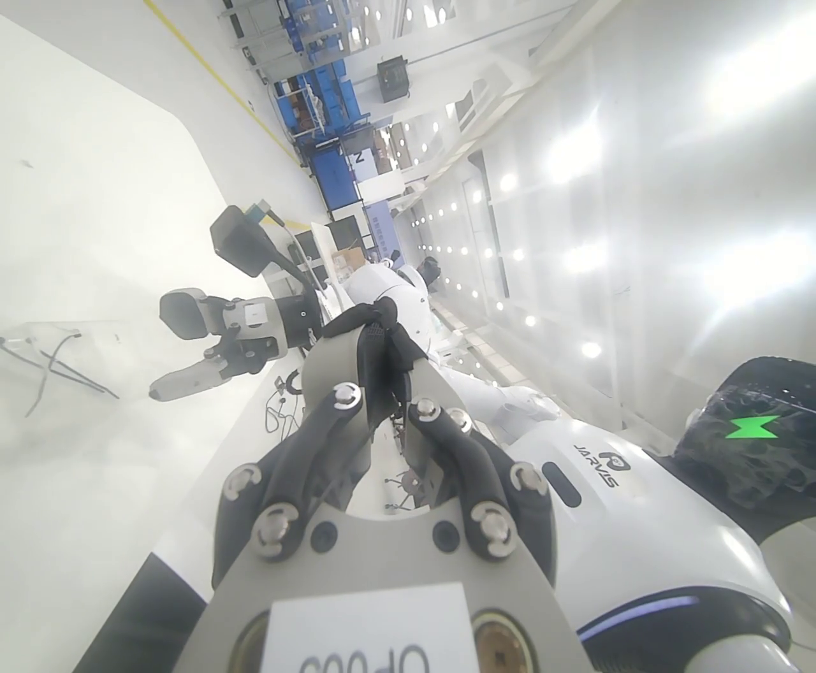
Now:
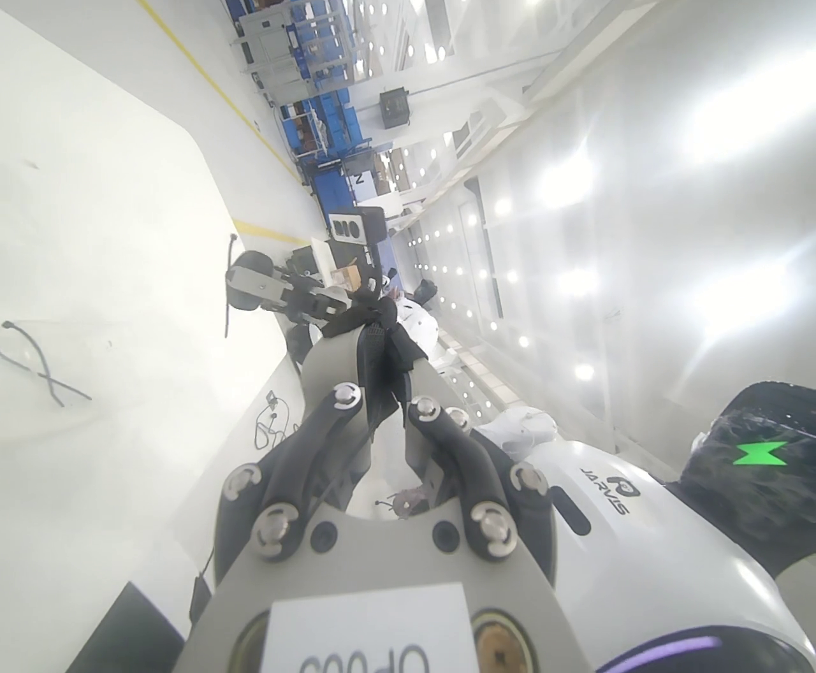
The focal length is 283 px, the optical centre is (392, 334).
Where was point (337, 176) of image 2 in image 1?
[336, 155]
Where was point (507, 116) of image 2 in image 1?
[512, 83]
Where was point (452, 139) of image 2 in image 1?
[454, 111]
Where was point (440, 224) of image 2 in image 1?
[444, 202]
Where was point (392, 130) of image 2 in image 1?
[391, 103]
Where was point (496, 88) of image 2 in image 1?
[501, 53]
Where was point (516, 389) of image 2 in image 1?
[522, 369]
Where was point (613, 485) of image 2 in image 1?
[604, 460]
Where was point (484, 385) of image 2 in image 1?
[490, 366]
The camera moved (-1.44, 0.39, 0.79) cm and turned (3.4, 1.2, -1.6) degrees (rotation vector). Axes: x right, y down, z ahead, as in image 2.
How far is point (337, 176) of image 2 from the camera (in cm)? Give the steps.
Same point in image 1: (336, 155)
Lens distortion: small
Corrected for the turn = (336, 155) rotated by (-3.4, -1.2, 1.6) degrees = (337, 176)
Parallax in x = 337 − 337 = 0 px, too small to triangulate
Depth by eye ≈ 572.0 cm
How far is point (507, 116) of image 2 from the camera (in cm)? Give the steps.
Same point in image 1: (512, 83)
Lens distortion: small
Corrected for the turn = (512, 83) rotated by (-3.4, -1.2, 1.6) degrees = (506, 117)
Parallax in x = 506 − 507 = -1 px, too small to triangulate
Depth by eye ≈ 465.2 cm
